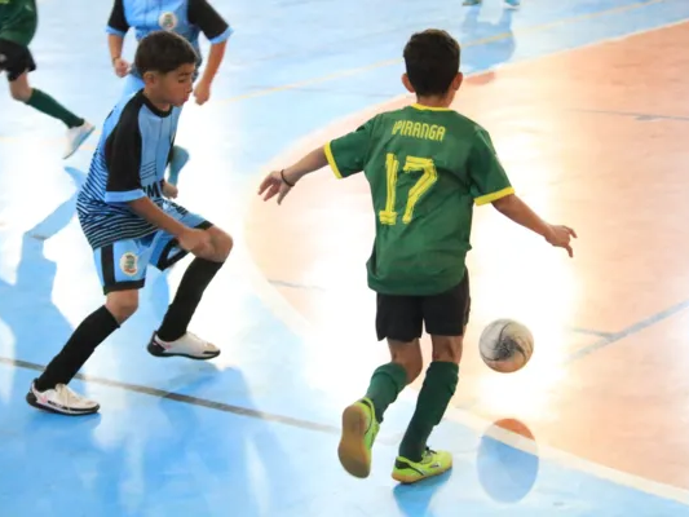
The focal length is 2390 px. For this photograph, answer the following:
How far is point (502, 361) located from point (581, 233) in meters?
3.26

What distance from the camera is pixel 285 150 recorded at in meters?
14.8

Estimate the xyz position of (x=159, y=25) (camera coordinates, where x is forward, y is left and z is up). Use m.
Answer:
(11.81, 0.92, 1.16)

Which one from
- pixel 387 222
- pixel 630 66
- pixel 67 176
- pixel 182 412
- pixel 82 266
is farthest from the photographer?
pixel 630 66

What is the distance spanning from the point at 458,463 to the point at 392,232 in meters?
1.05

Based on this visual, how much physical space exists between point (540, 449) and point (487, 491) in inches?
21.3

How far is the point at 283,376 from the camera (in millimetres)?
9388

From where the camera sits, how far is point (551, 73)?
17793 millimetres

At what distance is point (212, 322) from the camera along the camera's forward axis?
10.5 meters

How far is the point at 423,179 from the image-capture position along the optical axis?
728cm

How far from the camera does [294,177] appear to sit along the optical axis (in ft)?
25.9

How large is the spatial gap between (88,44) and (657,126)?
712 cm

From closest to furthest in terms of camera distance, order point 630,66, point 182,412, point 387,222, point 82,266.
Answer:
1. point 387,222
2. point 182,412
3. point 82,266
4. point 630,66

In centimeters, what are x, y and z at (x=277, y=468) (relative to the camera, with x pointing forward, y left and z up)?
(808, 23, -71)

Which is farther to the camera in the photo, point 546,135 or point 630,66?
point 630,66

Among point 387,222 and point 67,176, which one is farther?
point 67,176

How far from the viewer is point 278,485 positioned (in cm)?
788

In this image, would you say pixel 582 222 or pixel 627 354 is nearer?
pixel 627 354

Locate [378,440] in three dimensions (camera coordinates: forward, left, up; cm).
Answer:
(846, -12, -64)

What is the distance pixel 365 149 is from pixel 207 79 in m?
4.94

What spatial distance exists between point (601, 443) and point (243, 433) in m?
1.29

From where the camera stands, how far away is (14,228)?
42.1 ft

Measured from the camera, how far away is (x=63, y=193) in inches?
542
